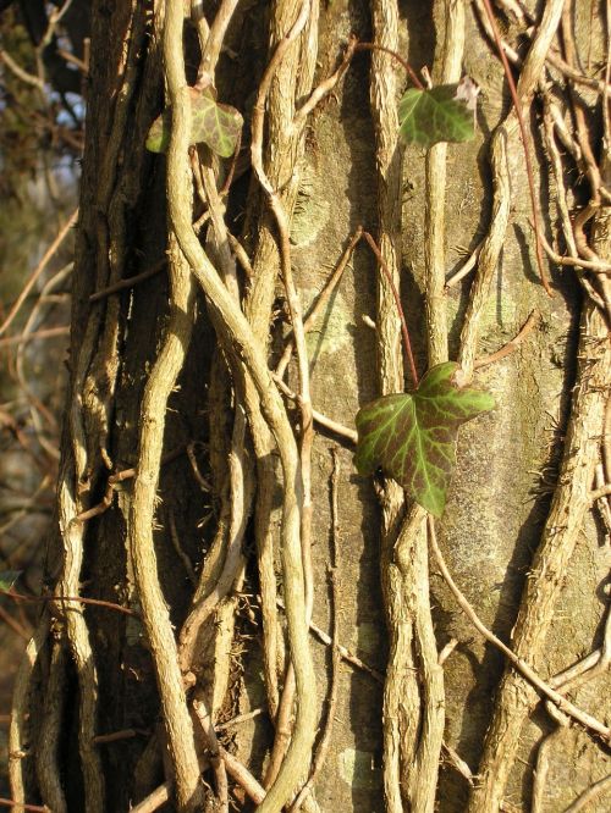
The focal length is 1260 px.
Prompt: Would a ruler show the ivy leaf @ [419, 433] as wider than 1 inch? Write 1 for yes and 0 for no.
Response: 1

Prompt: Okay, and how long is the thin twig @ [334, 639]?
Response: 5.4 inches or so.

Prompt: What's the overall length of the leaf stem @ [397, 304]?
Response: around 2.4 inches

